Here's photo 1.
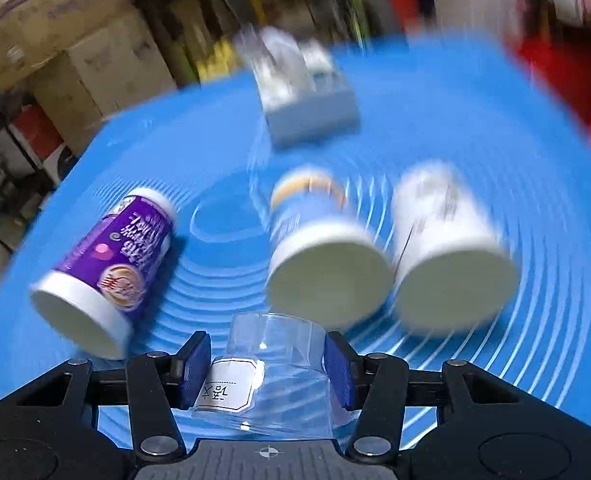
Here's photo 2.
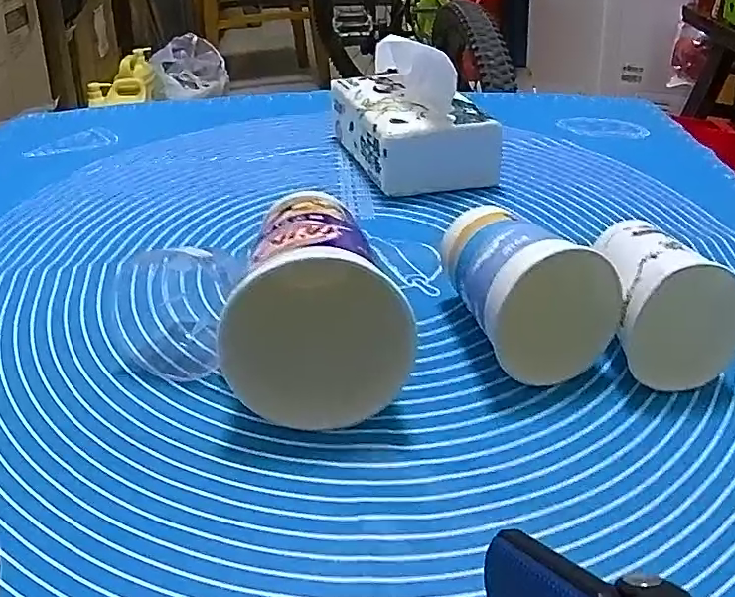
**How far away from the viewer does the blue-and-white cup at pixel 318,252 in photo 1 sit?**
About 16.1 cm.

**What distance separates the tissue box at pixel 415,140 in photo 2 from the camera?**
About 49.8 cm.

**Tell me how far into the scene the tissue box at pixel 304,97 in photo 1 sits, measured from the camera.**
About 31.8 cm.

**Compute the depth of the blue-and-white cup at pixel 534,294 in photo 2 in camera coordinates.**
About 32.1 cm.

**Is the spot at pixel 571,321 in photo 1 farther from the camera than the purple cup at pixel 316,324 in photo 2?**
No.

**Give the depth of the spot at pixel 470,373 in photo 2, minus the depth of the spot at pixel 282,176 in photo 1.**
4.7 cm.

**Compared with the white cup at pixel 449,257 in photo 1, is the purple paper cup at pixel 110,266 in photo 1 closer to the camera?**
No.

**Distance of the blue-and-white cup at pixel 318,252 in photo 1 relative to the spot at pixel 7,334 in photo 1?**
About 33.4 cm.

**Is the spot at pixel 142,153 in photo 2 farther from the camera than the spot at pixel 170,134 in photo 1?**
Yes.

